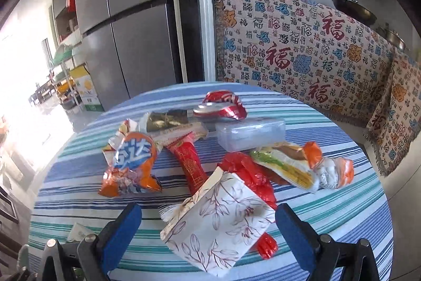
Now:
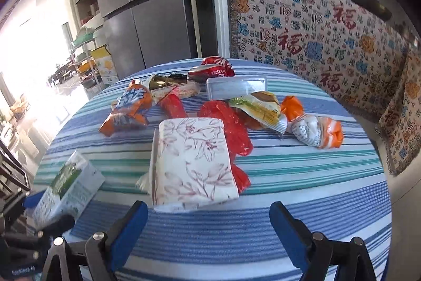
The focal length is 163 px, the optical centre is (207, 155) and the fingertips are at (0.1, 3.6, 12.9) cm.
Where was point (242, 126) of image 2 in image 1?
[269, 187]
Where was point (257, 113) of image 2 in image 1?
[290, 175]
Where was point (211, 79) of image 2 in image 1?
[229, 127]
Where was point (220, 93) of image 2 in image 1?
[239, 143]
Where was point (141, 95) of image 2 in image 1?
[148, 152]
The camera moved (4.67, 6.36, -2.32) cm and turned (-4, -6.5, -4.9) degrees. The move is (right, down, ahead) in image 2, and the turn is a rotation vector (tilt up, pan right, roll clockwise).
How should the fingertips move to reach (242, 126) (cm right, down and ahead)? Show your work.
In image 1: (269, 187)
Lens distortion: small
Corrected for the turn = (269, 187) rotated by (4, 6.5, 4.9) degrees = (288, 183)
Disparity in y = 183 - 126 = 57 px
Pixels from centre = 183 - 155 = 28 px
Depth = (focal length · move down - pixels from centre · move ahead) / disparity = (163 · 6.36 - 28 · (-2.32)) / 57 = (1036.68 - (-64.96)) / 57 = 1101.64 / 57 = 19.3 cm
Right of the camera = (x - centre x) · depth / focal length = (242 - 207) · 19.3 / 163 = 4.1 cm
Down from the camera = (y - centre y) · depth / focal length = (126 - 155) · 19.3 / 163 = -3.4 cm
Offset = (right, down, depth) - fingertips = (4.1, -3.4, 19.3) - (0.1, 3.6, 12.9) = (4.0, -7.0, 6.4) cm
If I closed now, would that point be between the fingertips? no
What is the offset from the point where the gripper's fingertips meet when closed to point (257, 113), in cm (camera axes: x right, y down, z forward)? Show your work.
In image 1: (290, 175)
Lens distortion: too large to triangulate
Depth by eye ≈ 16.6 cm
Right of the camera ≈ 5.4 cm
Down from the camera ≈ -4.6 cm
Offset = (right, down, depth) - fingertips = (5.4, -4.6, 16.6) - (0.1, 3.6, 12.9) = (5.3, -8.2, 3.7) cm
If I closed now, would that point be between the fingertips? no
